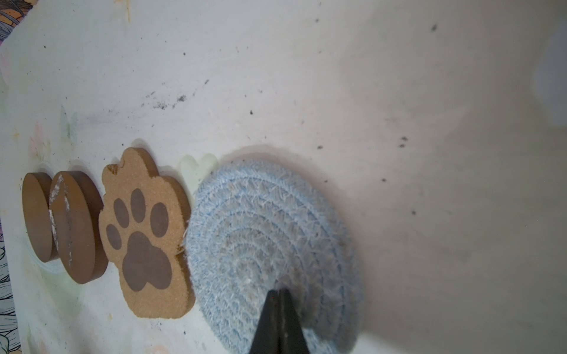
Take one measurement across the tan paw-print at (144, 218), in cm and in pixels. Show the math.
True size ≈ 12.3 cm
Opposite edges: (141, 148), (149, 317)
Size in the image = √((149 - 141)² + (317 - 148)²) = 169 px
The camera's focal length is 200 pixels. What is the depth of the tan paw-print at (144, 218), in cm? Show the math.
Depth = focal length · true size / size in the image = 200 · 12.3 / 169 = 14.6 cm
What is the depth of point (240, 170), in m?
0.102
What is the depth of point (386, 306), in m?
0.077
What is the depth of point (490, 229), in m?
0.061
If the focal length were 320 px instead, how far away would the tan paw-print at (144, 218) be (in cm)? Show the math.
Depth = focal length · true size / size in the image = 320 · 12.3 / 169 = 23.3 cm
